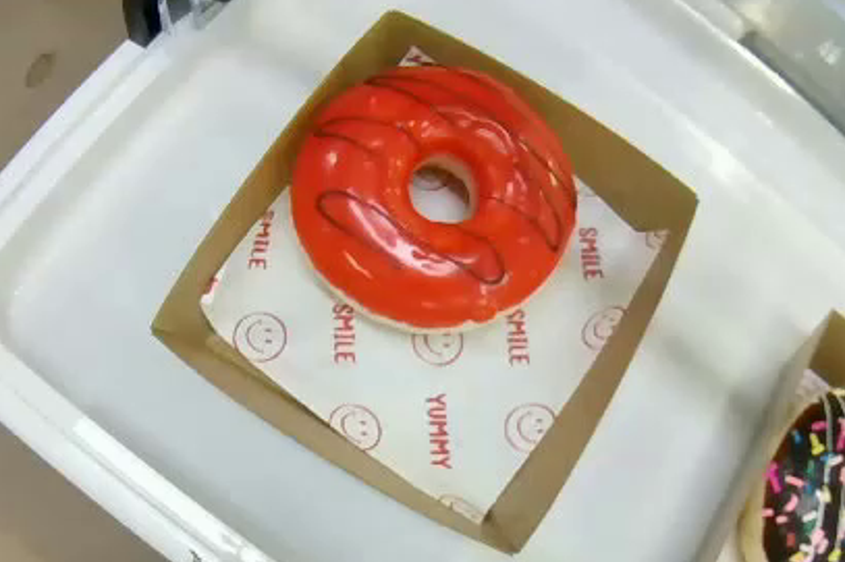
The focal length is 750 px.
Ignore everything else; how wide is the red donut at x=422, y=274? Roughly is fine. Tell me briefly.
Maybe 9 cm.
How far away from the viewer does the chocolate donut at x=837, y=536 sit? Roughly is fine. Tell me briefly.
Close to 22 cm.
